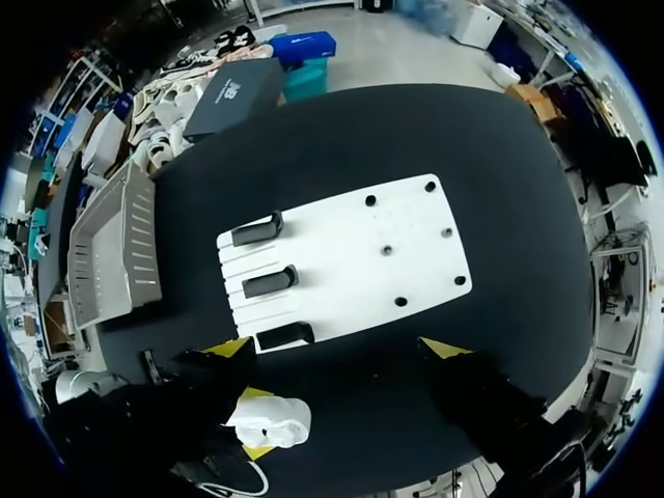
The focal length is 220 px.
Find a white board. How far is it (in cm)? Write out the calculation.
Position in the image: (358, 254)
Edges: (324, 199), (362, 330)
Span in pixels = sqrt((362 - 324)**2 + (330 - 199)**2) = 136 px
Physical span ~ 15.9 cm
Distance = focal length * physical span / span in pixels = 220 * 15.9 / 136 = 25.7 cm
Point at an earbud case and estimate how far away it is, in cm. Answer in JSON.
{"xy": [272, 423], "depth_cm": 9.5}
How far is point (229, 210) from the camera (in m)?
0.27
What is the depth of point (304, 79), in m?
0.78
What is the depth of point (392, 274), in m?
0.24
